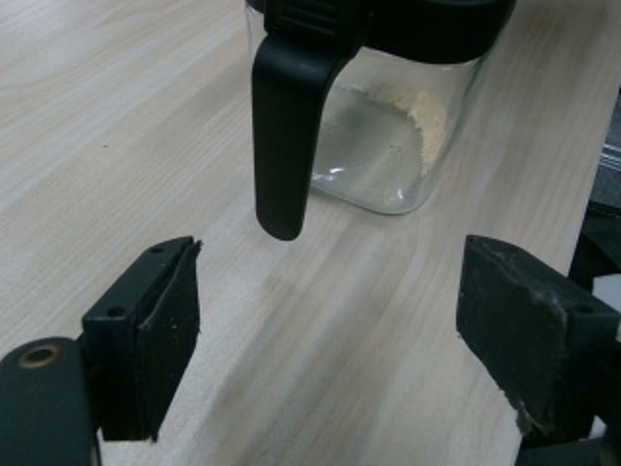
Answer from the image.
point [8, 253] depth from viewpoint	14.6 centimeters.
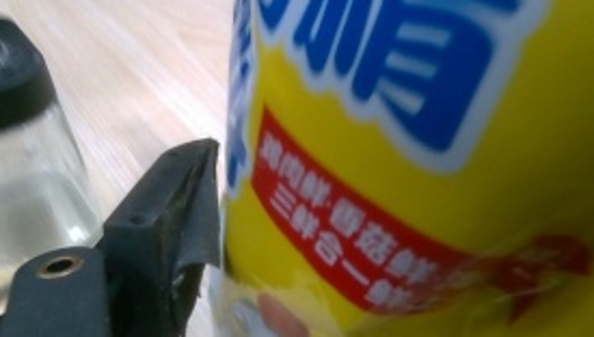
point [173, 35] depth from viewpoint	36.4 centimeters.
